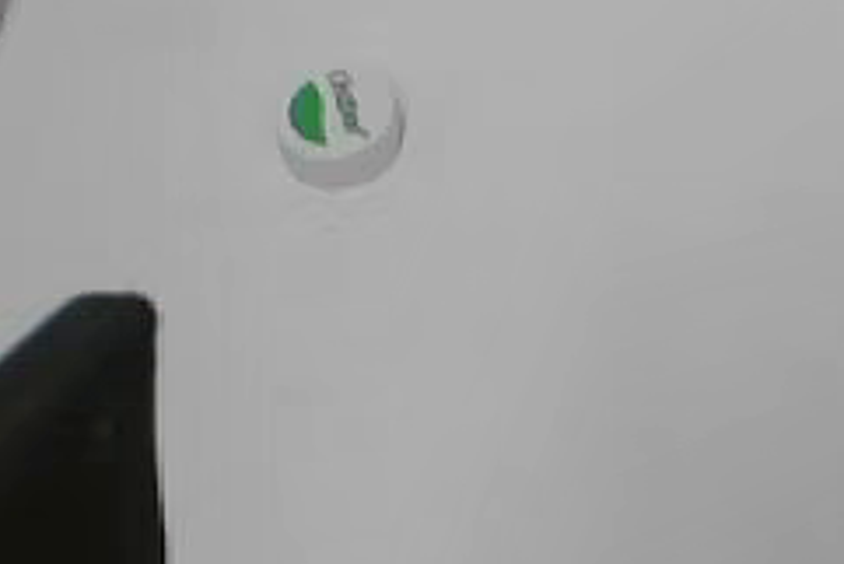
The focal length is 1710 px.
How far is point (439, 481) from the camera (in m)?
0.377
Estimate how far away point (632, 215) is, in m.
0.420
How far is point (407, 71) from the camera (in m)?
0.452
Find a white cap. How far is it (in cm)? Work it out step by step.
Location: (344, 110)
Endpoints: (281, 127), (404, 127)
Size in pixels = 404 − 281 = 123 px
Actual size ≈ 3.0 cm
Depth = focal length × actual size / size in pixels = 1710 × 3.0 / 123 = 41.7 cm
